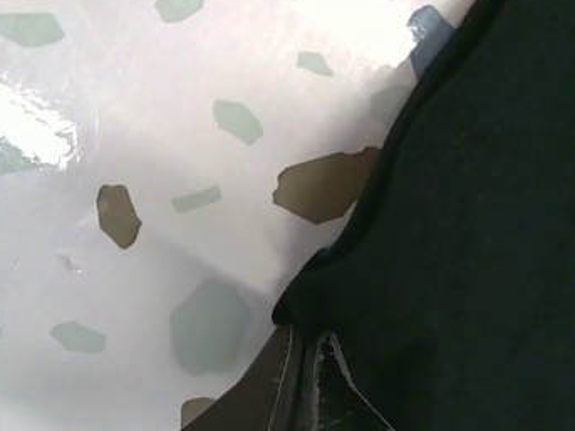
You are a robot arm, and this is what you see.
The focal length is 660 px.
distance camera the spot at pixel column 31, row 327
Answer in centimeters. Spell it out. Fourteen centimetres.
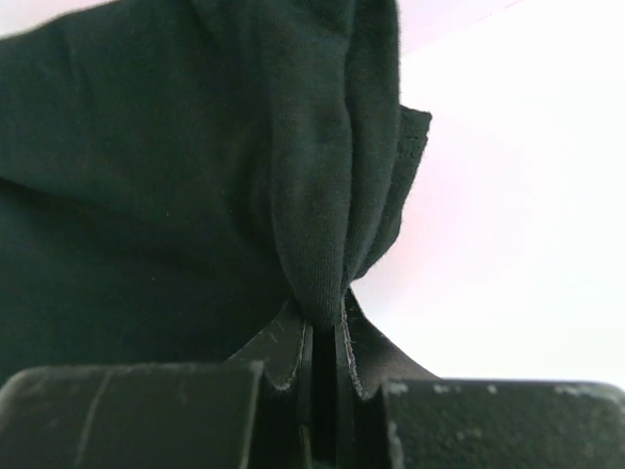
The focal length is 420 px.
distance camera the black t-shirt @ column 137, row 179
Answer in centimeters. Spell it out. Eighteen centimetres.
